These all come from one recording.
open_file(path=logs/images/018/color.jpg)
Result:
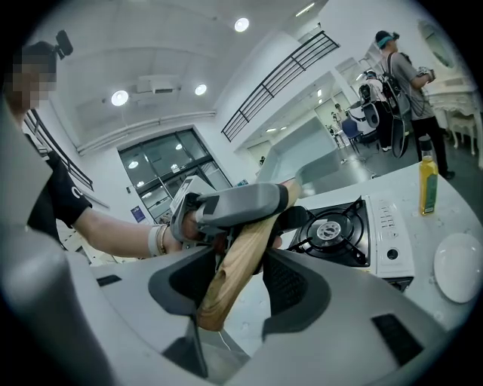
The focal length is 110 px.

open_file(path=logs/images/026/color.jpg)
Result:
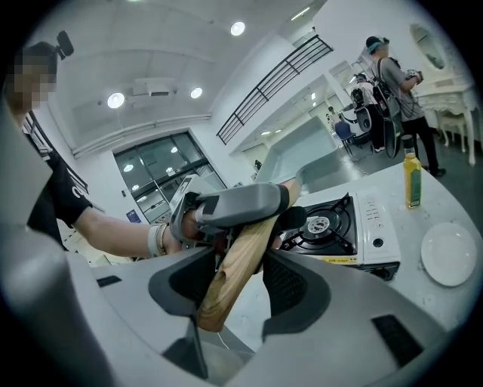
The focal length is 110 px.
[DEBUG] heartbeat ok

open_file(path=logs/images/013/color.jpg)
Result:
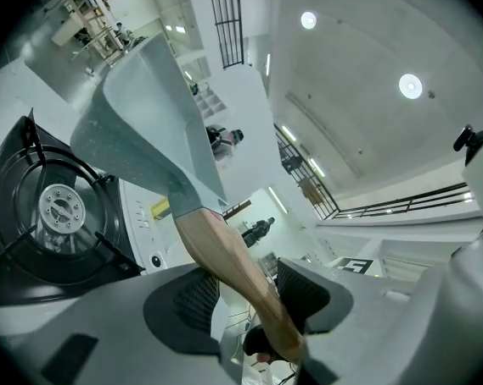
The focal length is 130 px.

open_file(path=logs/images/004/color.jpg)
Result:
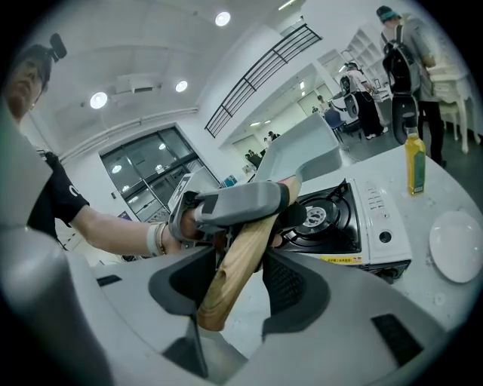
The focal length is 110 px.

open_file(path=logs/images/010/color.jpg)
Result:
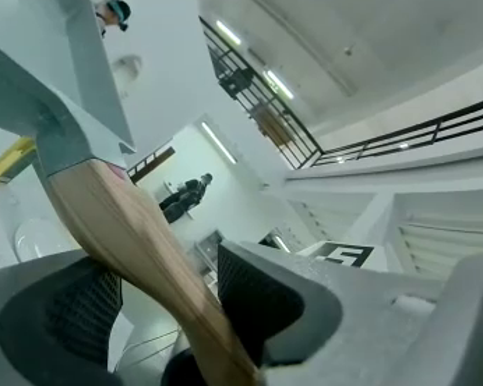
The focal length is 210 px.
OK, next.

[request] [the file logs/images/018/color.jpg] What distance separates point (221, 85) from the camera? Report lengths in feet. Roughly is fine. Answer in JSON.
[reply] {"value_ft": 14}
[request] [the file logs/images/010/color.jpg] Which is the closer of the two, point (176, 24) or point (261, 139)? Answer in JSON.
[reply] {"value": "point (176, 24)"}
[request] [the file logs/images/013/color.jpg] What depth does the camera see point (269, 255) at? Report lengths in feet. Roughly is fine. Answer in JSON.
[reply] {"value_ft": 15}
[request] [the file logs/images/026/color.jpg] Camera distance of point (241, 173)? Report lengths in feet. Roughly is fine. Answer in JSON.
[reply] {"value_ft": 20}
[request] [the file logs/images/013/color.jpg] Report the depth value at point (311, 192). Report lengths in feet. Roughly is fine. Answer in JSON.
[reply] {"value_ft": 13}
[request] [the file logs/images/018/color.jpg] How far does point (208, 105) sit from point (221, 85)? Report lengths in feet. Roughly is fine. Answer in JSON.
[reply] {"value_ft": 4}
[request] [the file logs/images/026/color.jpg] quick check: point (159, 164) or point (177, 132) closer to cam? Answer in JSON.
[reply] {"value": "point (159, 164)"}
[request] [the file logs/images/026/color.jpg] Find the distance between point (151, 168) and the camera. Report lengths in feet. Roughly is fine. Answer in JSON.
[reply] {"value_ft": 12}
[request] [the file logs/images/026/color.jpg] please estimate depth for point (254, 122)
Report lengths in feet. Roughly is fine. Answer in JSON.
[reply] {"value_ft": 14}
